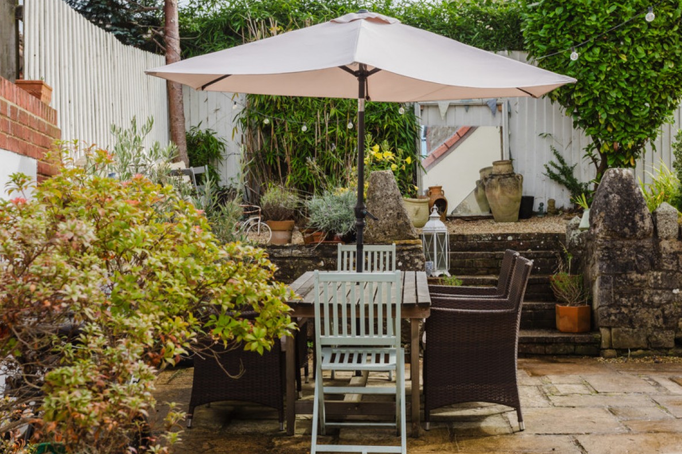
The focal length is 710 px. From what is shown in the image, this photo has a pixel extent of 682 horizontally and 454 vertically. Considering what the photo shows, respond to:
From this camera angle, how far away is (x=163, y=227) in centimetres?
239

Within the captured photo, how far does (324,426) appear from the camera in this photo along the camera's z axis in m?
3.94

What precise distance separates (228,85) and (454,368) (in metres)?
2.44

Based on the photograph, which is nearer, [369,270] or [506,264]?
[506,264]

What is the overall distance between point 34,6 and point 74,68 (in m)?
0.96

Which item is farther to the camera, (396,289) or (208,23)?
(208,23)

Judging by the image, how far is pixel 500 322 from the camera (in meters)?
3.97

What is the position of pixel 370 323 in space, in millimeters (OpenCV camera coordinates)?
(152, 498, 3698)

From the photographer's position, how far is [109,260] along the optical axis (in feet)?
7.85

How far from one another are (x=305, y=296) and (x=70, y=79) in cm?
292

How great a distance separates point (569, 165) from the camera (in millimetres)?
9268

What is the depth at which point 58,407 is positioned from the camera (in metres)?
1.83

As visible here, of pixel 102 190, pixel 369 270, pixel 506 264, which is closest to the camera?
pixel 102 190

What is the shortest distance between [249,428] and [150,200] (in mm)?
2043

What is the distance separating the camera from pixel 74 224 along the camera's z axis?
6.53 ft

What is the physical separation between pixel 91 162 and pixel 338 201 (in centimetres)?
255

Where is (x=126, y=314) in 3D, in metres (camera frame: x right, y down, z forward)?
(-0.64, 0.26, 2.14)

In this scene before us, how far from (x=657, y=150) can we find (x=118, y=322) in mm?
8815

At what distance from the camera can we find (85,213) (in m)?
2.26

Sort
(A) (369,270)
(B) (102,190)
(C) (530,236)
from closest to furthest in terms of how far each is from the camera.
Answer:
(B) (102,190) → (A) (369,270) → (C) (530,236)

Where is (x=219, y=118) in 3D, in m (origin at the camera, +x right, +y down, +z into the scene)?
(-1.58, -1.41, 9.20)

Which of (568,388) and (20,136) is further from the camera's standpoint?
(568,388)

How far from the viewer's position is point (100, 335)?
6.67 ft
